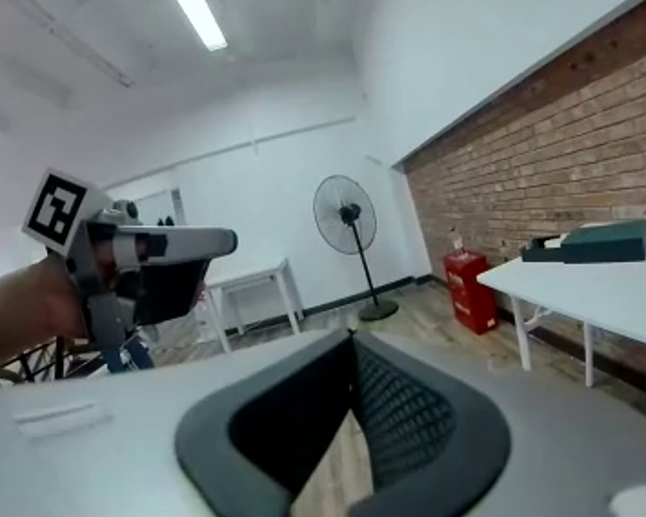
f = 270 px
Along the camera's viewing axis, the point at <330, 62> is 285 centimetres out.
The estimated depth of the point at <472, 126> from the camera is 142 centimetres.
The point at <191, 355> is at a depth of 303 centimetres.
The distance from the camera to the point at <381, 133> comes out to 283 centimetres.
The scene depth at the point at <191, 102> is 298 centimetres.
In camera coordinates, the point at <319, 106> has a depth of 295 centimetres.
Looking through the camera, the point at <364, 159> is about 304 centimetres away.
